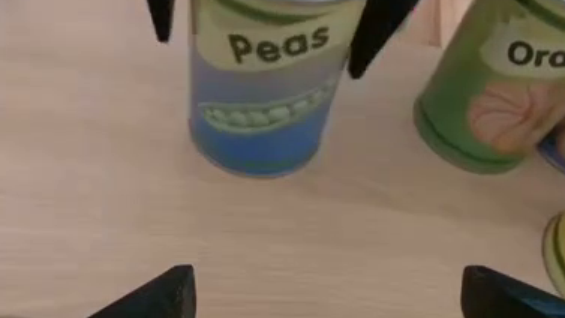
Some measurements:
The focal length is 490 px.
Question: Depth estimate for the point at (156, 231), please. A rough figure will do.
Answer: 20 cm

Question: Is the distance from the camera to the point at (298, 87) smaller than the distance from the camera to the point at (251, 185)?
Answer: Yes

Question: What's the distance to the point at (541, 45) from the camera position? A rough figure will do.
Answer: 19 cm

Question: Distance of the point at (17, 101) from the lens? A rough figure will do.
Answer: 23 cm

Question: depth from camera for the point at (144, 63)
A rough figure will do.
Answer: 26 cm

Question: Can you measure the point at (556, 129) to the point at (156, 231)? A rough figure will do.
Answer: 21 cm

